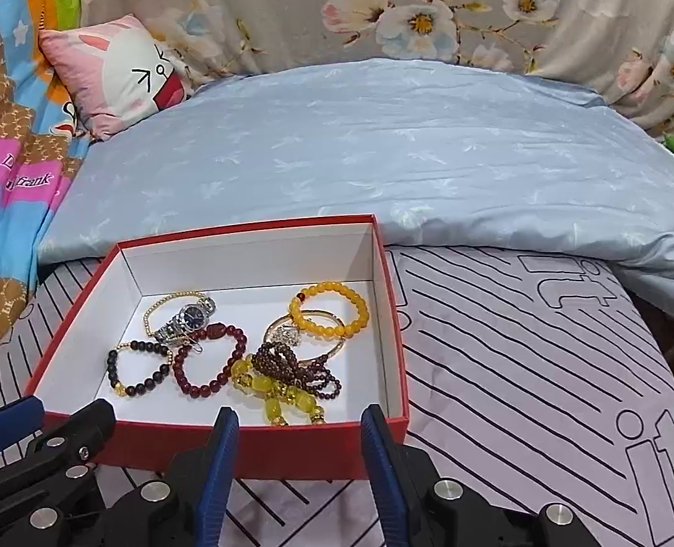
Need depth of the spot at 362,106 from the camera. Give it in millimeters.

Roughly 684mm.

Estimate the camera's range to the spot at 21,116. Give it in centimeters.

The depth is 50.7cm.

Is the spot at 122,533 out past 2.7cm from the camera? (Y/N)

Y.

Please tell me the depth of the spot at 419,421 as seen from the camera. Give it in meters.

0.224m from the camera.

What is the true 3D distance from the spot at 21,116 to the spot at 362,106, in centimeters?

I get 66.6cm.

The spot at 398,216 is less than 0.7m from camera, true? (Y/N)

Y.

